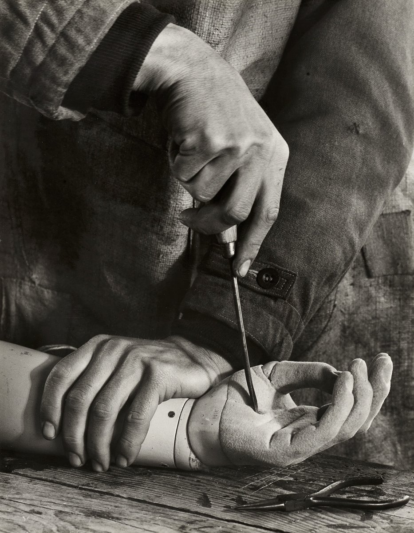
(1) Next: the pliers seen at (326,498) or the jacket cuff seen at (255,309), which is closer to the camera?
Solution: pliers
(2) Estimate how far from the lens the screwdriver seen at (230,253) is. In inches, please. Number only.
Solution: 26.1
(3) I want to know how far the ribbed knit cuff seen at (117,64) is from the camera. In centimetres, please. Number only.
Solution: 59.2
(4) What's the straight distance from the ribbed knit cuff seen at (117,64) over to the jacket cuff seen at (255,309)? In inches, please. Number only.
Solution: 9.2
